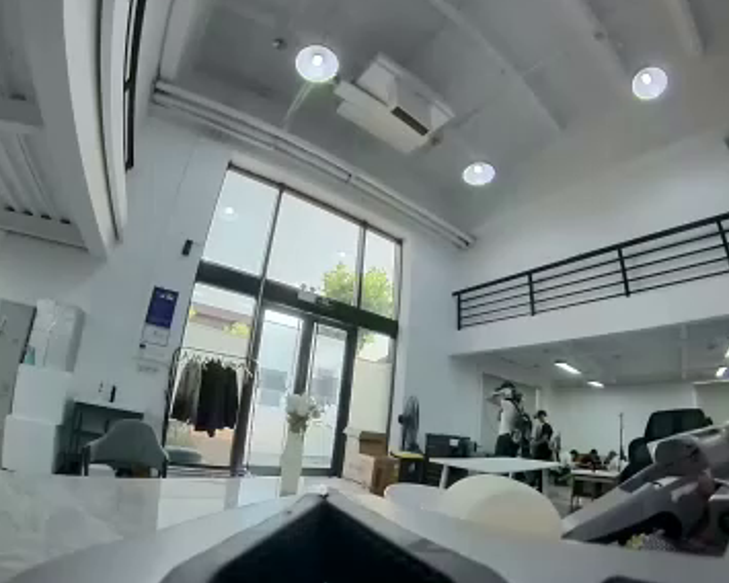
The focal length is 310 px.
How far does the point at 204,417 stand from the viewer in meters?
2.805

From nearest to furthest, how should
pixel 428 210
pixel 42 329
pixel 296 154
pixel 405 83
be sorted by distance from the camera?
pixel 42 329 → pixel 405 83 → pixel 296 154 → pixel 428 210

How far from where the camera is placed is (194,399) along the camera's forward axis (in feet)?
9.201

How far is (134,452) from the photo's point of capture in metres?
1.386

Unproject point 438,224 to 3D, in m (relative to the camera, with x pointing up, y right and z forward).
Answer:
(1.296, 1.422, 6.066)

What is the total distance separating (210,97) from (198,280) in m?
2.800

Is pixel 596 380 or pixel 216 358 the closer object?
pixel 216 358

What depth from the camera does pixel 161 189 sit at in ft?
11.356

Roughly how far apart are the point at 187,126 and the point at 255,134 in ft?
3.280

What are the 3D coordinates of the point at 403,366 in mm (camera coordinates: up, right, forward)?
(-1219, 659, 5039)

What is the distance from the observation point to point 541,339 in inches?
188.10

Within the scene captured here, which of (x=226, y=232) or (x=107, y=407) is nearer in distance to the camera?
(x=107, y=407)

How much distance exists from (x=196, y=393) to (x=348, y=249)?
342.2 cm

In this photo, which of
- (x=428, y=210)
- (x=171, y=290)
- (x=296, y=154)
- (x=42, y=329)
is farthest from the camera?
(x=428, y=210)

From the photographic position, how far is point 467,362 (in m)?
6.093

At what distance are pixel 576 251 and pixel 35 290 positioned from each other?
7.297 meters

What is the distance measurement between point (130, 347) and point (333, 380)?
9.323 ft

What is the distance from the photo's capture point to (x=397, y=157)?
578.6cm

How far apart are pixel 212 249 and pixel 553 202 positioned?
560.5 cm

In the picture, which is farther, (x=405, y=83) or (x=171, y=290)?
(x=405, y=83)

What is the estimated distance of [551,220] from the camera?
5202 mm

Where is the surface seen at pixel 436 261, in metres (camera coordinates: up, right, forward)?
(0.605, 1.426, 6.269)

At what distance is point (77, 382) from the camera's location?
2292 mm
